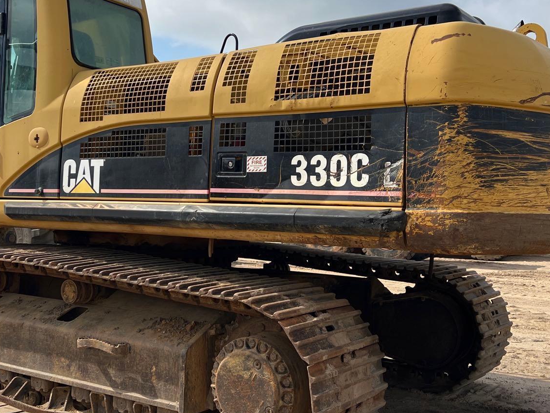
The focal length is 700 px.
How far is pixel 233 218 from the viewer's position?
400 cm

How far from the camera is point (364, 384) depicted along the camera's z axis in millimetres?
3937

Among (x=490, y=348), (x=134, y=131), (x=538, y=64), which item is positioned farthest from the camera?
(x=490, y=348)

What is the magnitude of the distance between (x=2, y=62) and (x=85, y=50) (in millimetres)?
644

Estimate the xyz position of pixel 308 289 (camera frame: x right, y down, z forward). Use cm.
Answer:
(19, 49, 424)

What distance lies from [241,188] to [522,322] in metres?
7.06

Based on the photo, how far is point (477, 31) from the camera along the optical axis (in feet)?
11.9

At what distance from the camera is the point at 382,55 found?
3.75m

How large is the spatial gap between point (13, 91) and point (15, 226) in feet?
3.37

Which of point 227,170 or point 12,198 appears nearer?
point 227,170

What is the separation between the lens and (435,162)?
139 inches

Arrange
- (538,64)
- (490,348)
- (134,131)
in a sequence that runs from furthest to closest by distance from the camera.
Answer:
1. (490,348)
2. (134,131)
3. (538,64)

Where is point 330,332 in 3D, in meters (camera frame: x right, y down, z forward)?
(0.29, 0.67, 3.84)

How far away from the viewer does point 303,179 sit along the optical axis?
389cm

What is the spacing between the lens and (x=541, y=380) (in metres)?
6.72

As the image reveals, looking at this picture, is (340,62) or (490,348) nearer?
(340,62)

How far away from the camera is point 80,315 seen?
484 centimetres

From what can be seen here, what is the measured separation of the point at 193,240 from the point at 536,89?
2550 millimetres

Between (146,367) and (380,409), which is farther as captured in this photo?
(380,409)

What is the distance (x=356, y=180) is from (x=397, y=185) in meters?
0.22

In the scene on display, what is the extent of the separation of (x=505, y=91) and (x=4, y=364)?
12.6ft

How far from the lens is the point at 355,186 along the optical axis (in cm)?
373

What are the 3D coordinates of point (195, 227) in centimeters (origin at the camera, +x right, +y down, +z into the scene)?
(-48, 13, 419)
